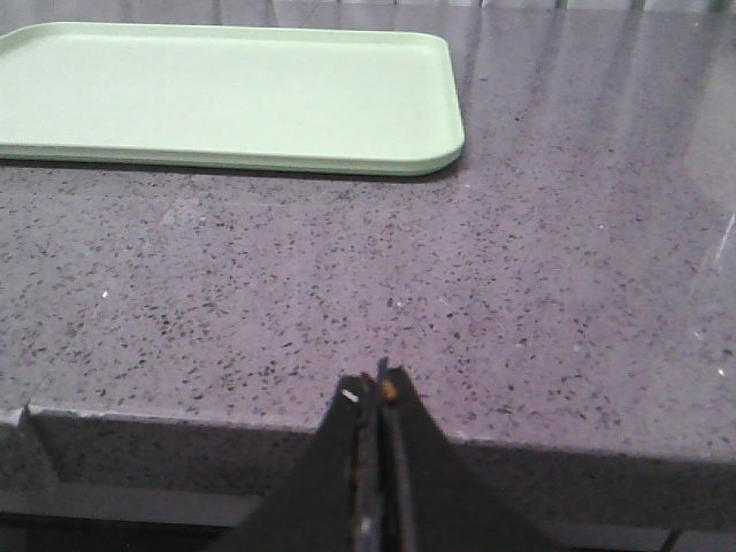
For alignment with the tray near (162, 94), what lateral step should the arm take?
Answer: left: 14.5cm
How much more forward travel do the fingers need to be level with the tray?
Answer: 31.3cm
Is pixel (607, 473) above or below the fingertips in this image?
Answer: below
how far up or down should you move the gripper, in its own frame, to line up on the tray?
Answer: up: 4.1cm
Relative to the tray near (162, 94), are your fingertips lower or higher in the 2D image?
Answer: lower
